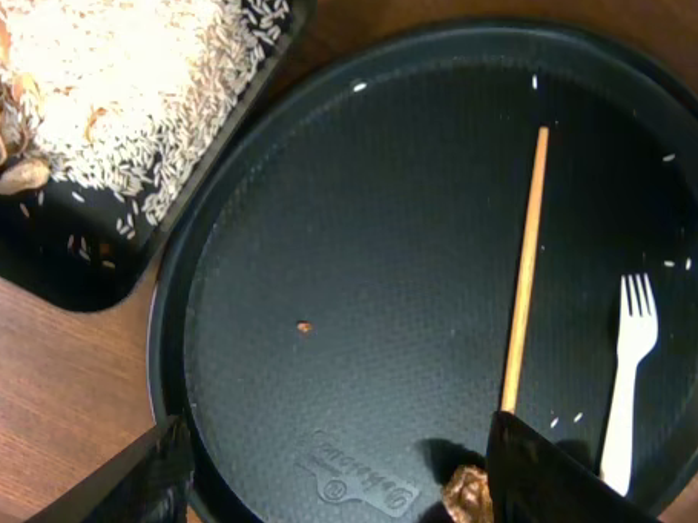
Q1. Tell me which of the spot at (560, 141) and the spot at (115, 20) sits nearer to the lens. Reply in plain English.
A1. The spot at (115, 20) is closer to the camera.

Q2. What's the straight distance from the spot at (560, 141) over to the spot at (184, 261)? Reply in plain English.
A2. I get 0.214 metres.

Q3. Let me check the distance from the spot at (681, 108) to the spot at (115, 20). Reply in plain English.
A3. roughly 0.297 metres

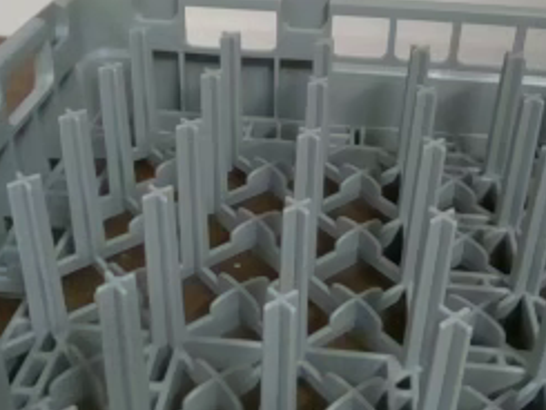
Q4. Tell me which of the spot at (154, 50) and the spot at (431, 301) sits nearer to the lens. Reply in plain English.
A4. The spot at (431, 301) is closer to the camera.

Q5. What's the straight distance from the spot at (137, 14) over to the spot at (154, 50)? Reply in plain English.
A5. I get 0.025 metres.

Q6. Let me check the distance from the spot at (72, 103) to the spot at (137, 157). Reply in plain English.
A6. roughly 0.051 metres

